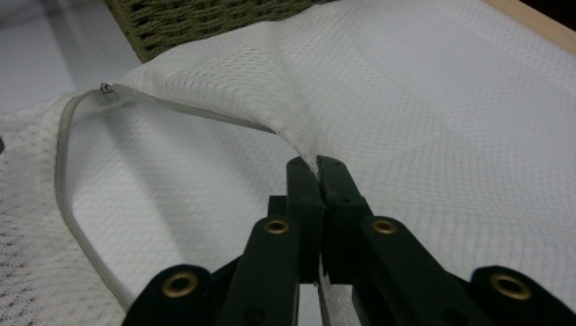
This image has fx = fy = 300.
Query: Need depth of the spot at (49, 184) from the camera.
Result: 19.9 centimeters
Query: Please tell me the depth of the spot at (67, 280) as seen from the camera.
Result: 16.4 centimeters
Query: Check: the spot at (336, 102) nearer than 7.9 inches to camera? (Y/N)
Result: N
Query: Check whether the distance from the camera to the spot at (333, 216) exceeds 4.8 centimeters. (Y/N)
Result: Y
